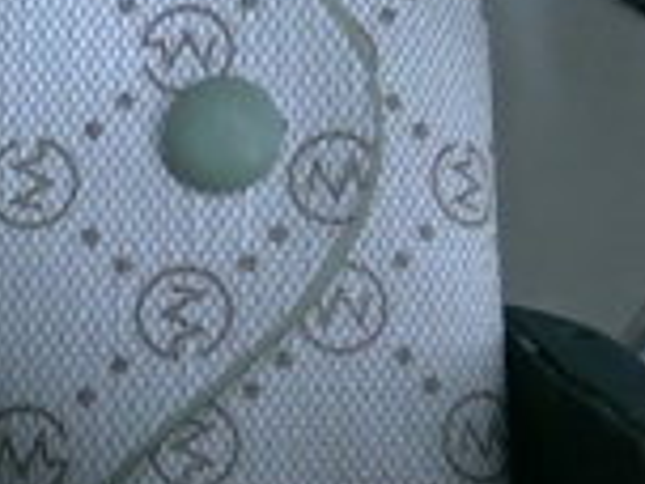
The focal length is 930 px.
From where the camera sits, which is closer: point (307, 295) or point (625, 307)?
point (307, 295)

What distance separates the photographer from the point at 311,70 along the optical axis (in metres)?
0.086

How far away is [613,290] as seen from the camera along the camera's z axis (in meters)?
0.123

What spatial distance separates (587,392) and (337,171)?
28 mm

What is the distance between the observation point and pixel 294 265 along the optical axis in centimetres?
8.3

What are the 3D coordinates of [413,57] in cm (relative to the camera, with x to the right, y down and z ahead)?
(0.8, -1.7, 8.9)

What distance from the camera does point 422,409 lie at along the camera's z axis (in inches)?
3.37

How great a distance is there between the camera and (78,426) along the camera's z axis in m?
0.077

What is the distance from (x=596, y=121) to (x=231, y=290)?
0.219 ft

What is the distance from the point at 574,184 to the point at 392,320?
5.5cm

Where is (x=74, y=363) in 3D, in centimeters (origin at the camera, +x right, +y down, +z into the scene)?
(-2.2, 1.0, 7.8)

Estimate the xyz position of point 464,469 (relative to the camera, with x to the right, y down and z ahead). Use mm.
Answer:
(12, 21, 86)

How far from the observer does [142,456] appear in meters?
0.078

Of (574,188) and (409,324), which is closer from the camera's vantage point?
(409,324)

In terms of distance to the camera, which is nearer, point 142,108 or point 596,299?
point 142,108

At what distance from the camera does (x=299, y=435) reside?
0.270 feet

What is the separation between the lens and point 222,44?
8.4 centimetres

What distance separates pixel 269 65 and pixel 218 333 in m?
0.024

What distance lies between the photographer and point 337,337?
3.29 inches
